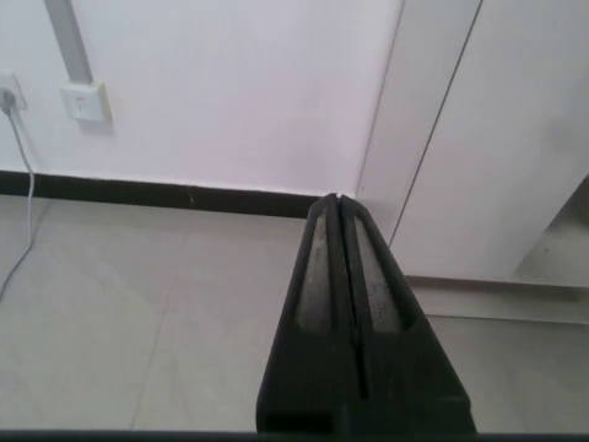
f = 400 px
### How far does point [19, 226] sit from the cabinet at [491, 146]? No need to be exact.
95 centimeters.

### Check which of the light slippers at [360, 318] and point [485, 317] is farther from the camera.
Not in view.

